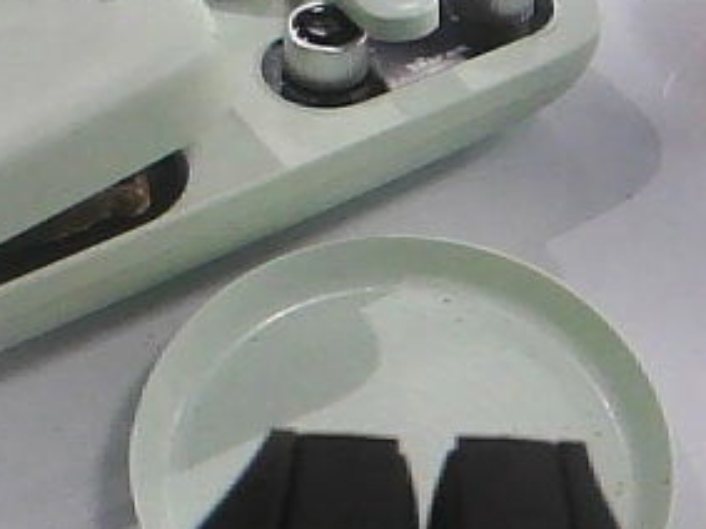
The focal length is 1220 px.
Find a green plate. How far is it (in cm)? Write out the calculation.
Pixel: (412, 340)
Edge pixels: (141, 398), (657, 401)
Size in the image = sqrt((657 - 141)**2 + (401 - 398)**2) = 516 px
Physical size ~ 18.3 cm
Depth = focal length * physical size / size in the image = 1220 * 18.3 / 516 = 43.3 cm
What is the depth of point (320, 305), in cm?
47.7
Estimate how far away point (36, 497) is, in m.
0.420
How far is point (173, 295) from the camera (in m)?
0.481
